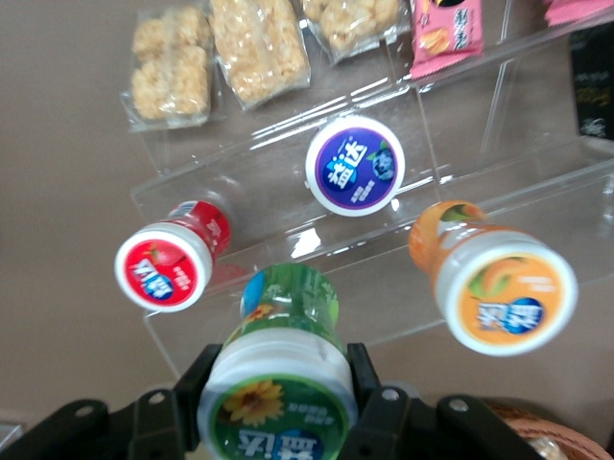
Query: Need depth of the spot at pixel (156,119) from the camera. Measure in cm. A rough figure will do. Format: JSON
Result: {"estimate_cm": 31}
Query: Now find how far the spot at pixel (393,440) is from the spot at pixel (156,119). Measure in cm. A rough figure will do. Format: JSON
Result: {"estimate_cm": 30}
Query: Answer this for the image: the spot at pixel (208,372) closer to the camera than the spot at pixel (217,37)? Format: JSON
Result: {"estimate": true}
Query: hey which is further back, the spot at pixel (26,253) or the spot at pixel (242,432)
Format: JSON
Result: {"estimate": "spot at pixel (26,253)"}
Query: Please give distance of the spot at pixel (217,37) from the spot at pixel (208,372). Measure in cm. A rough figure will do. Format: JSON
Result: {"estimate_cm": 29}
